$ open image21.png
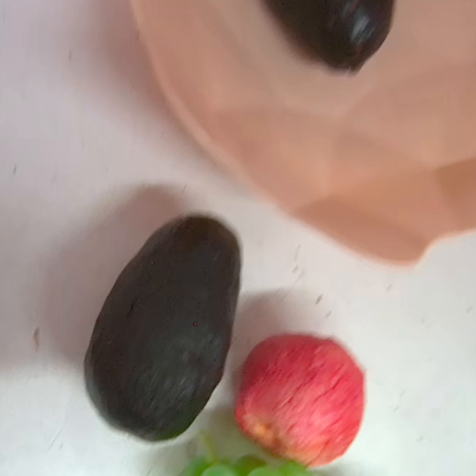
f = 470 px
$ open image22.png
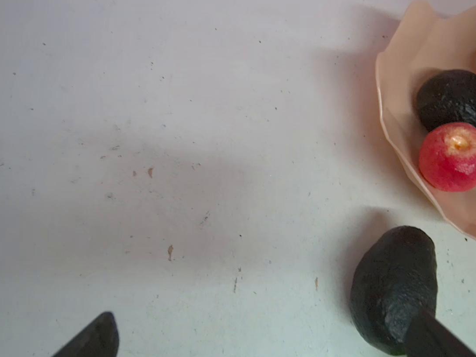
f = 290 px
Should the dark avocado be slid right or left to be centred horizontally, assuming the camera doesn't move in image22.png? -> left
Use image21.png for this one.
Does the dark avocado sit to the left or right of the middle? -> left
